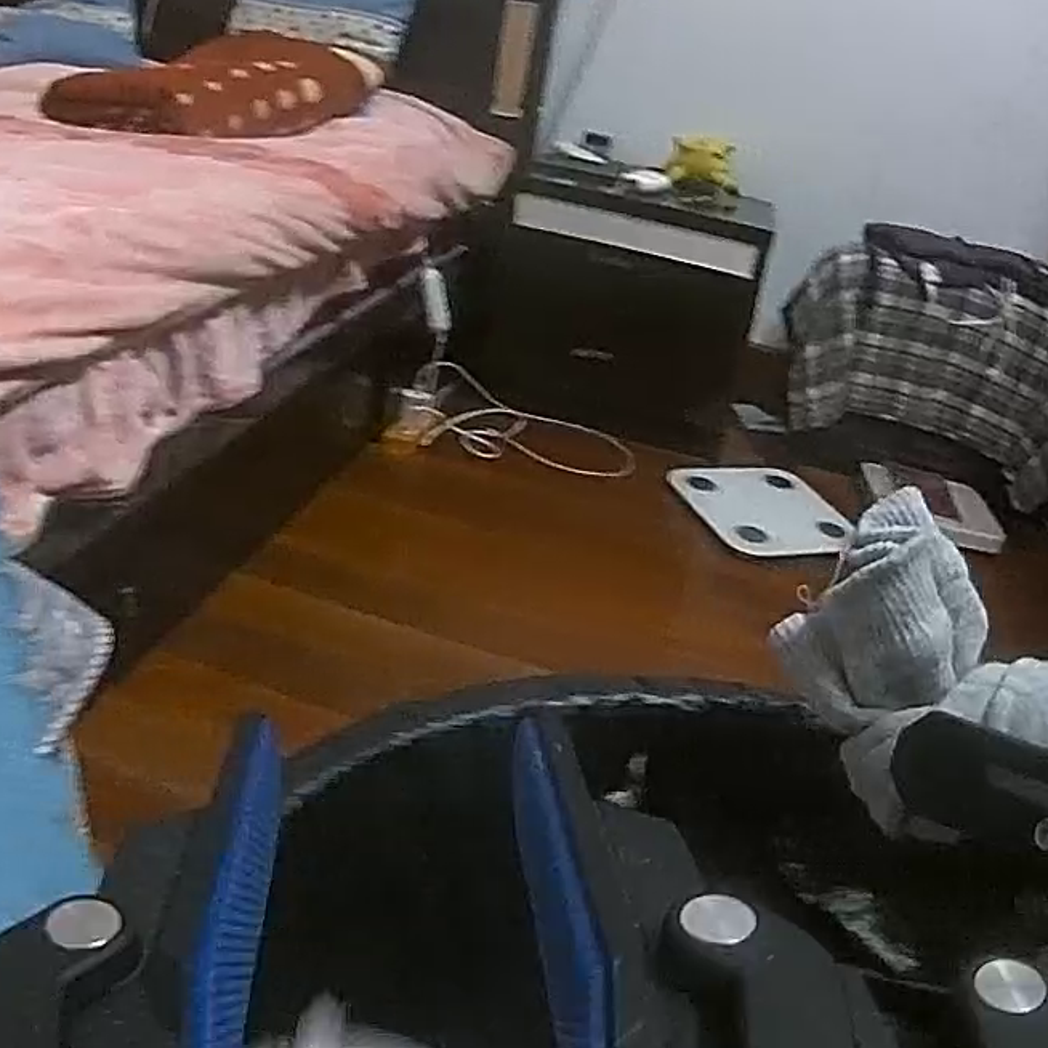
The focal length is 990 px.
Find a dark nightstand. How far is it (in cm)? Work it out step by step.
Position in the image: (622, 298)
Edges: (488, 272), (747, 329)
Span in pixels = sqrt((747 - 488)^2 + (329 - 272)^2) = 265 px
True span ≈ 50.1 cm
Distance = focal length * true span / span in pixels = 990 * 50.1 / 265 = 187.2 cm
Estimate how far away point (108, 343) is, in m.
0.925
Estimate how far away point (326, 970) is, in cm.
29.1
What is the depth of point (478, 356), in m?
1.919
